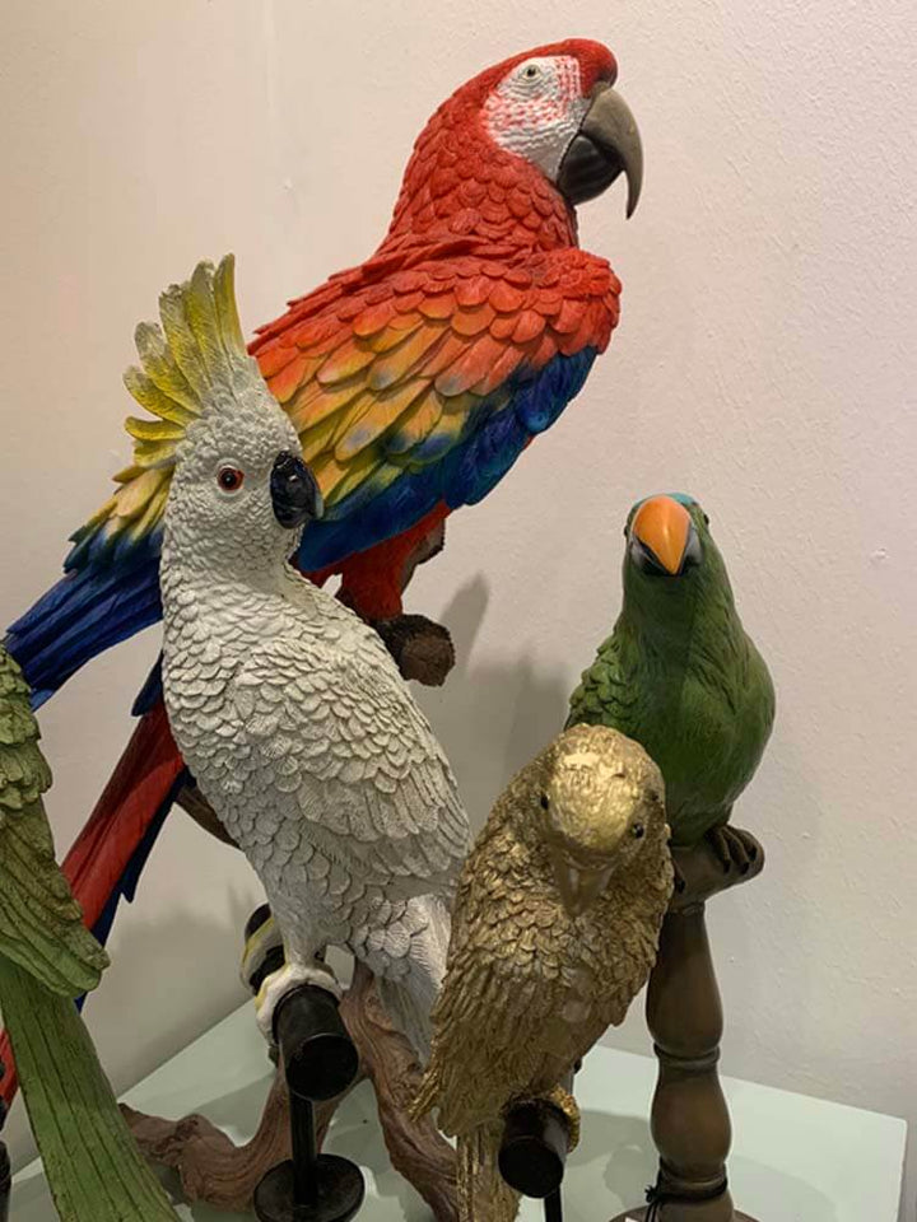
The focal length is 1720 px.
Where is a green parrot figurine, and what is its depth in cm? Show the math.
Location: (684, 675)
Edges: (653, 497), (725, 868)
Apparent size = √((725 - 653)² + (868 - 497)²) = 378 px
Real size ≈ 17.6 cm
Distance from the camera = focal length × real size / apparent size = 1720 × 17.6 / 378 = 80.1 cm
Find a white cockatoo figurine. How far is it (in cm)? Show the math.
Location: (293, 682)
Edges: (166, 294), (420, 1052)
Apparent size = √((420 - 166)² + (1052 - 294)²) = 799 px
Real size ≈ 34.8 cm
Distance from the camera = focal length × real size / apparent size = 1720 × 34.8 / 799 = 74.9 cm
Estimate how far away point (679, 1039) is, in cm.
86.4
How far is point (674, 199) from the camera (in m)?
1.086
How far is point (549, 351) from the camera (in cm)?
86.8
